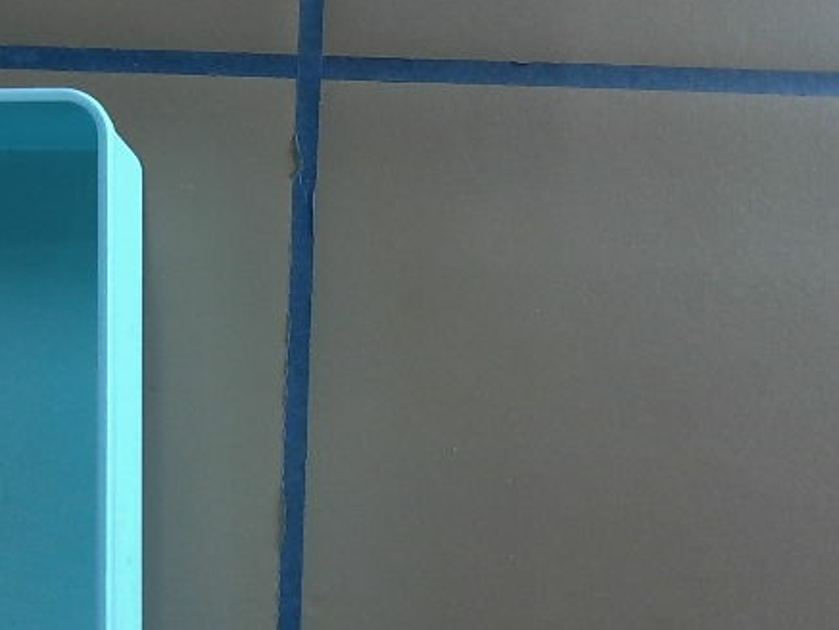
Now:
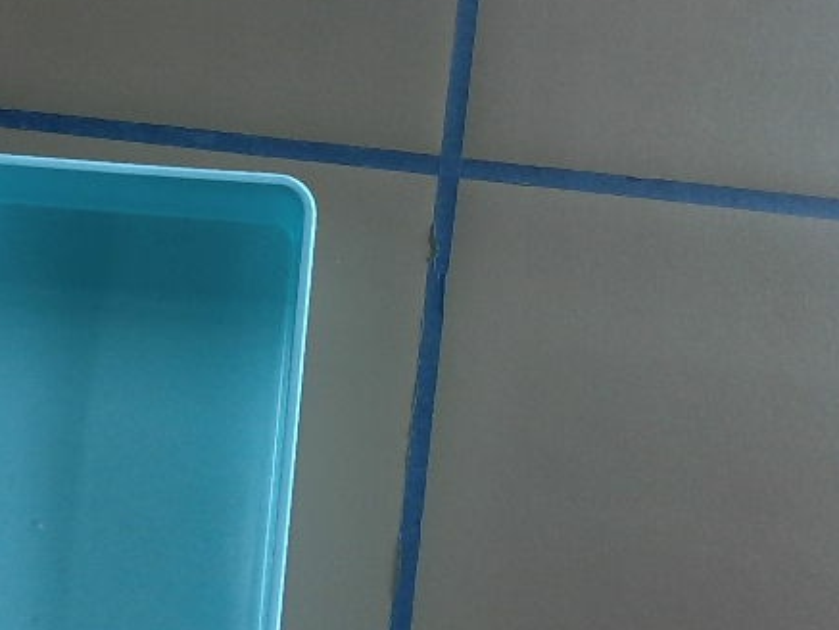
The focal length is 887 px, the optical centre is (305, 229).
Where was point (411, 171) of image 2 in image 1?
[266, 76]
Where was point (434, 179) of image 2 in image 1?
[293, 83]
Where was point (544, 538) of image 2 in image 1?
[441, 473]
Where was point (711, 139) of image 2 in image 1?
[604, 11]
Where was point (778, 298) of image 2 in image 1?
[687, 187]
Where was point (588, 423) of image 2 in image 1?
[482, 343]
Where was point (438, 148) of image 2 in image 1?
[295, 47]
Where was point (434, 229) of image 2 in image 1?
[297, 140]
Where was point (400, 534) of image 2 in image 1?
[282, 482]
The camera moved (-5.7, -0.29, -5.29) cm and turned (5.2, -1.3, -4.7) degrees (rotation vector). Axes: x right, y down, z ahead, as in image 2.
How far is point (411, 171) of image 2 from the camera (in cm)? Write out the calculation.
Match in image 1: (266, 76)
Lens distortion: small
Without the rotation = (266, 76) rotated by (-5.2, 1.3, 4.7) degrees = (296, 156)
Disparity in x = 296 - 411 = -115 px
Pixels from centre = 296 - 305 = -9 px
Depth = (focal length * move right - pixels from centre * move ahead) / disparity = (887 * (-5.7) - (-9) * (-5.29)) / (-115) = (-5055.9 - 47.61) / (-115) = -5103.51 / (-115) = 44.4 cm
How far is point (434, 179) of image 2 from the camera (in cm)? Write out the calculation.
Match in image 1: (293, 83)
Lens distortion: small
Without the rotation = (293, 83) rotated by (-5.2, 1.3, 4.7) degrees = (322, 165)
Disparity in x = 322 - 434 = -112 px
Pixels from centre = 322 - 305 = 17 px
Depth = (focal length * move right - pixels from centre * move ahead) / disparity = (887 * (-5.7) - 17 * (-5.29)) / (-112) = (-5055.9 - (-89.93)) / (-112) = -4965.97 / (-112) = 44.3 cm
